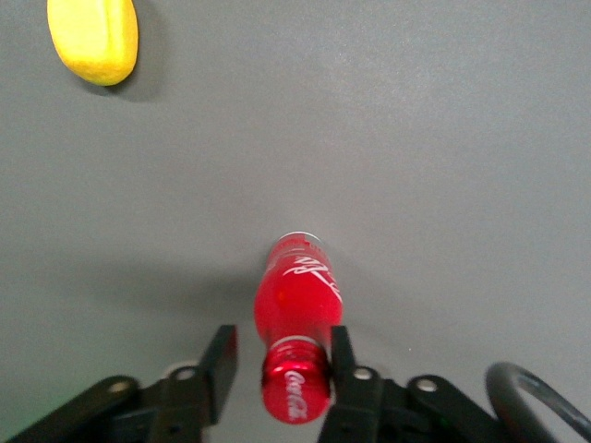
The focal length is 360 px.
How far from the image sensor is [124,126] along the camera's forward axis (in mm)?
288

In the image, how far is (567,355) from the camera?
0.331 meters

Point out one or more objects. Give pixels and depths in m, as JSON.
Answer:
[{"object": "coke bottle", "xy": [296, 369], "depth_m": 0.124}]

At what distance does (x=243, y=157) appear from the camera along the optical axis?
0.295 m

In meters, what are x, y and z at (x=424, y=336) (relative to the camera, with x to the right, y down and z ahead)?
(0.114, 0.105, 0.325)

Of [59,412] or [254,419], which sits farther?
[254,419]

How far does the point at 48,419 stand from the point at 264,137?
23.9 cm

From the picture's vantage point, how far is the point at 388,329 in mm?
323

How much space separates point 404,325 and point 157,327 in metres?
0.222

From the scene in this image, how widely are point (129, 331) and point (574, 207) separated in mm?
409

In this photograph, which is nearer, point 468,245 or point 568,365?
point 468,245

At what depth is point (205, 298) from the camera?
31.4cm

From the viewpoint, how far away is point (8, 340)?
317 millimetres

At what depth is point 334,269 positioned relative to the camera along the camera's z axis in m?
0.312

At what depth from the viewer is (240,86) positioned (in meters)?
0.285

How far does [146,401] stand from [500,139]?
31.2 centimetres

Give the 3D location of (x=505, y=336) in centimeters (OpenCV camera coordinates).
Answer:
(19.0, 10.6, 32.7)

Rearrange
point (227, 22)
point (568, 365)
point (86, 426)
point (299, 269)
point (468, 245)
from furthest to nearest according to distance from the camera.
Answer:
point (568, 365) > point (468, 245) > point (227, 22) > point (299, 269) > point (86, 426)
